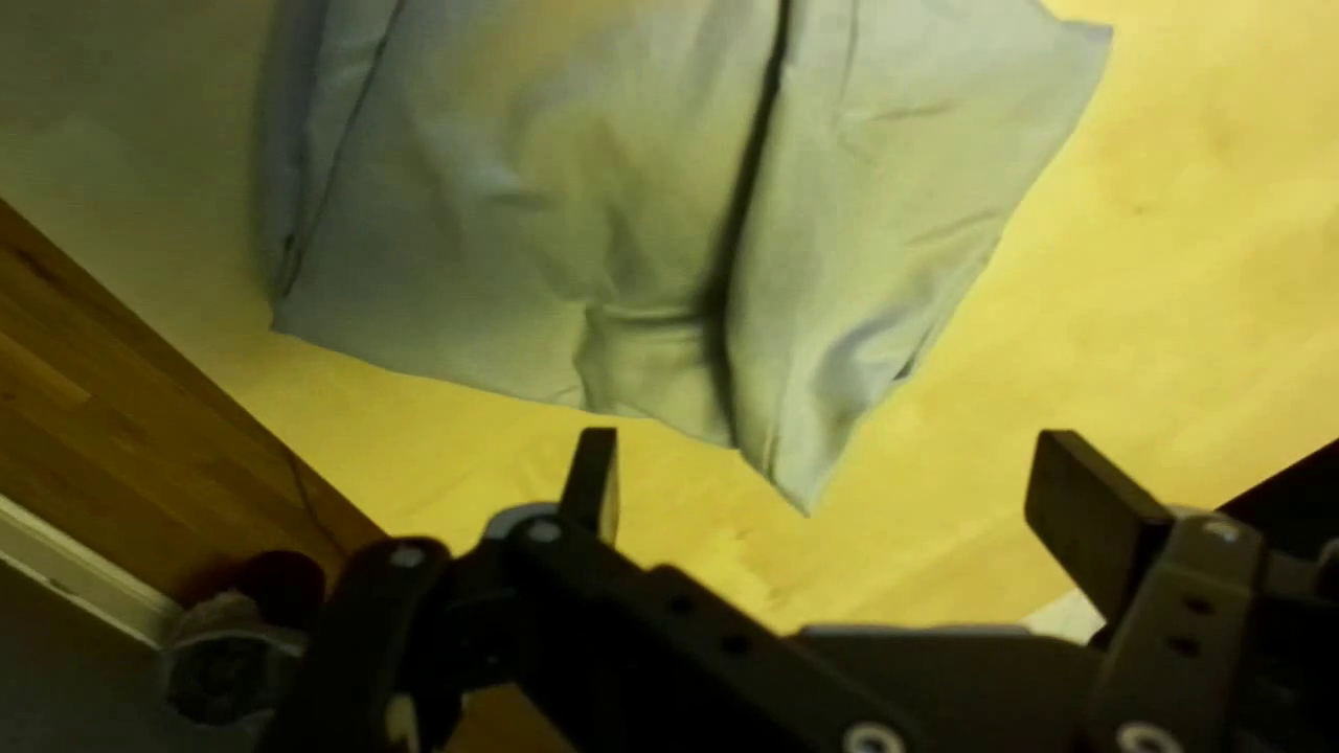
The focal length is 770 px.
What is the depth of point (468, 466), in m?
0.337
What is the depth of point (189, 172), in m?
0.270
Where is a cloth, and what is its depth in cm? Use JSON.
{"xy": [643, 207], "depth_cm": 28.8}
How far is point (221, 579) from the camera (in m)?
1.648
